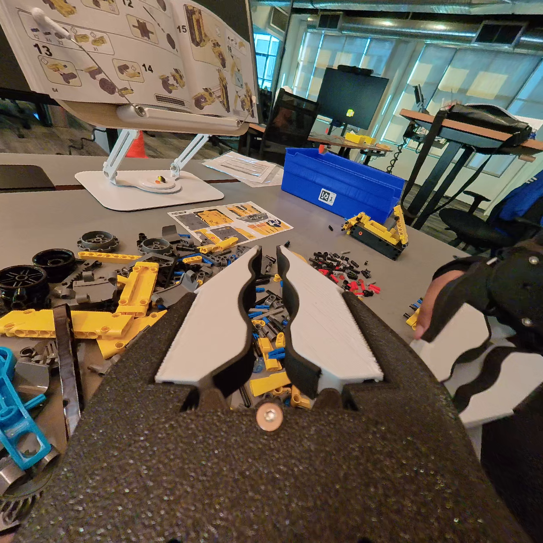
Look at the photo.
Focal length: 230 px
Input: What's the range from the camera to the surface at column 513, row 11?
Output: About 328.3 centimeters from the camera.
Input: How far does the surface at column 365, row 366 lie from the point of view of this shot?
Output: Close to 6.7 centimeters.
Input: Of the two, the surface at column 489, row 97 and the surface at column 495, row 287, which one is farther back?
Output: The surface at column 489, row 97 sits farther back.
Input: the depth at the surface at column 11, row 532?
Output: Maybe 10.5 centimeters.
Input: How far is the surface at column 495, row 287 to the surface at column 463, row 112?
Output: I'd say 172.3 centimeters.
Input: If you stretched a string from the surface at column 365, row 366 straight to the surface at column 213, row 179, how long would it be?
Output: 59.6 centimeters
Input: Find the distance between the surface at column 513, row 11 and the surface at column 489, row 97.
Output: It's about 158.9 centimeters.
